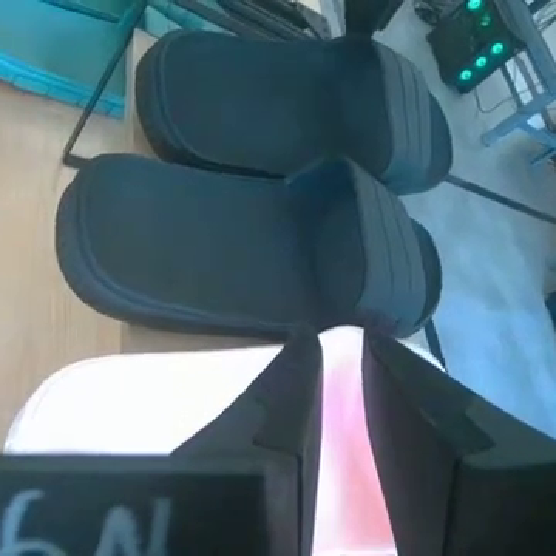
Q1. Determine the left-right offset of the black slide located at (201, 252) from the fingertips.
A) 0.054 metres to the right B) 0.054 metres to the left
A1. B)

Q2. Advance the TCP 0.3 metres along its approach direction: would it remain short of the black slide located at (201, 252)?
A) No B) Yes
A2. A)

